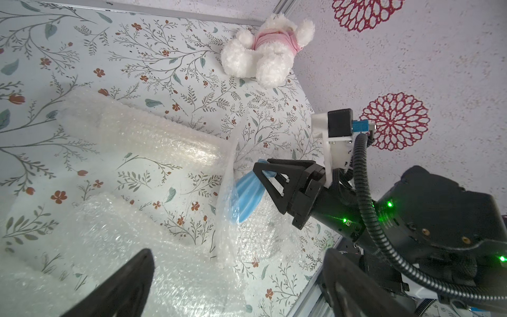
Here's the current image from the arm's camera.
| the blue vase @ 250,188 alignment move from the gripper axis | 1.7 cm right, 9.3 cm down |
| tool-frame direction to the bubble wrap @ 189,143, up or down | down |
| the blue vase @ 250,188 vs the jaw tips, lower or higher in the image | higher |
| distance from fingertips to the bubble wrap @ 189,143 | 23.5 cm |
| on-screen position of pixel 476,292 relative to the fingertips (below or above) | below |
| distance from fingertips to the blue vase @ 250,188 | 20.7 cm |
